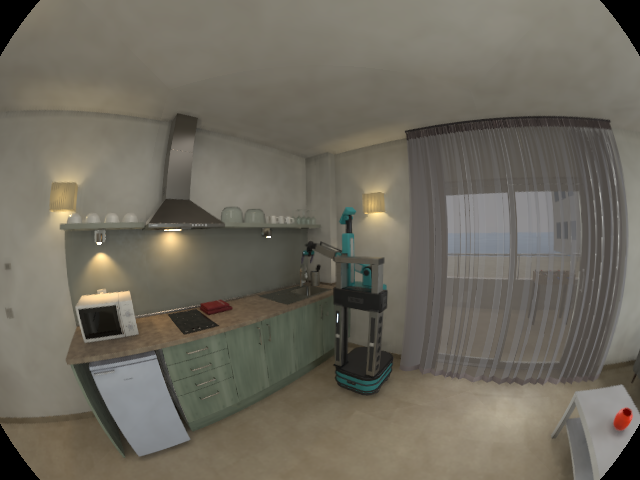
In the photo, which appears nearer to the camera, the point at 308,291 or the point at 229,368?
the point at 229,368

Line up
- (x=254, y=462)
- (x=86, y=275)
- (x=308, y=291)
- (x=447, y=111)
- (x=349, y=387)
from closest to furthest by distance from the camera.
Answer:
(x=254, y=462)
(x=86, y=275)
(x=447, y=111)
(x=349, y=387)
(x=308, y=291)

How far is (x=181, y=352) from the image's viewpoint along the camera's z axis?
1.156 m

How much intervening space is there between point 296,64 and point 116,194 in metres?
1.677

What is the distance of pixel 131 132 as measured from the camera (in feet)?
4.149

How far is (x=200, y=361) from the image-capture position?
49.43 inches

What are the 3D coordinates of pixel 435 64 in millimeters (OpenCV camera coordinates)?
(750, -1140, 987)

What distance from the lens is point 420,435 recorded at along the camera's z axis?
1.115 m

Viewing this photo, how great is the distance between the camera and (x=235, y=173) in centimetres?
216.8

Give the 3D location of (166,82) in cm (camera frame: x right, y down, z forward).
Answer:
(-106.8, -109.5, 100.6)

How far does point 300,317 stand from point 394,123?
213.6 centimetres

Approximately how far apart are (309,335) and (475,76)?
272.9 centimetres

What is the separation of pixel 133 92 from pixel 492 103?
2.858 meters

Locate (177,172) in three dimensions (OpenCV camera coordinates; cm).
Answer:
(-116.6, -55.2, 150.5)

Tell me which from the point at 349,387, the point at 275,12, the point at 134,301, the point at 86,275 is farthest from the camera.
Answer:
the point at 349,387

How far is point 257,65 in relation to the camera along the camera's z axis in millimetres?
1074

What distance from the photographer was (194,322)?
1446 mm

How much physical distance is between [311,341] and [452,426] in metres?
1.641

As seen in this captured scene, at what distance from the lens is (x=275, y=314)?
1806 mm

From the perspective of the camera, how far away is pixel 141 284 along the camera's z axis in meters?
1.409

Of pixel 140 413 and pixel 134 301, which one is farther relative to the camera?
pixel 134 301

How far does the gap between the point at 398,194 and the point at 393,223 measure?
0.334 m

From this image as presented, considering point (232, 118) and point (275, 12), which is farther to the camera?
point (232, 118)
